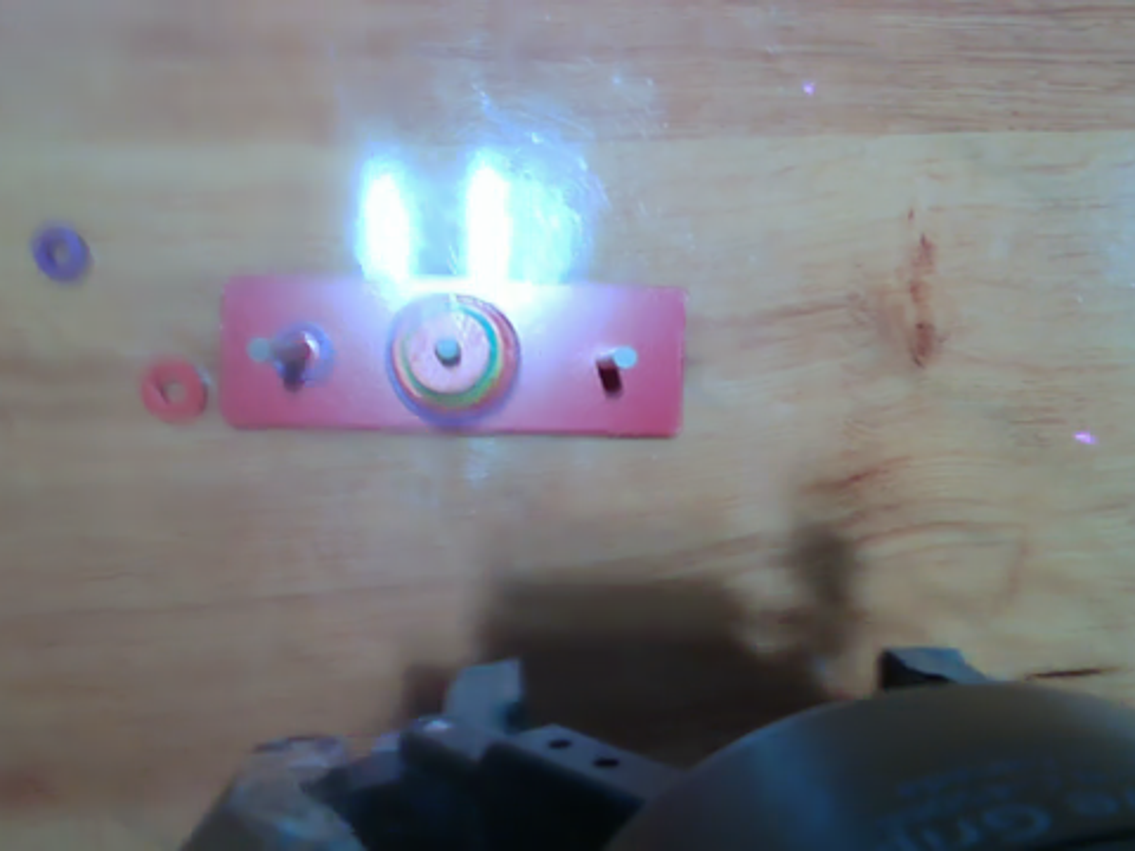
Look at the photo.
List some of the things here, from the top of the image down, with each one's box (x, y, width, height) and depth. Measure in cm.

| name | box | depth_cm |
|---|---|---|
| purple ring | [31, 225, 59, 59] | 42.1 |
| red rectangular peg board | [218, 277, 468, 160] | 41.6 |
| stacked colorful rings | [388, 295, 132, 128] | 36.7 |
| purple ring | [274, 321, 62, 62] | 41.5 |
| red ring | [142, 359, 66, 64] | 42.2 |

